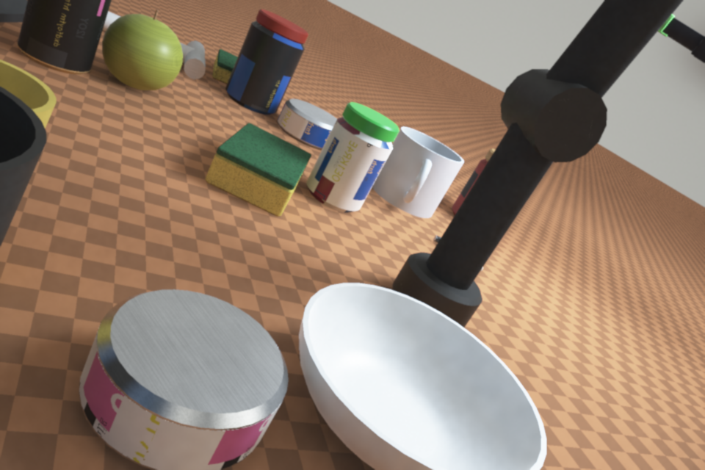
Which is farther away in this picture, the jar at (266, 63) or the sponge at (258, 168)? The jar is deeper.
camera distance: the can at (306, 123) less than the spot at (446, 362)? Reply YES or NO. NO
How far into the scene is the mug at (410, 167), counting from the camera? Around 65.1 cm.
Is the spot at (593, 113) less than 90 cm out from the lens? Reply YES or NO. YES
Determine the distance from the can at (306, 123) to the jar at (266, 63). Close to 9.1 cm.
Work out how far the spot at (446, 362) is from the sponge at (258, 168). Close to 22.3 cm.
how far is it the spot at (587, 170) to the mug at (410, 167) I'd say 196.3 cm.
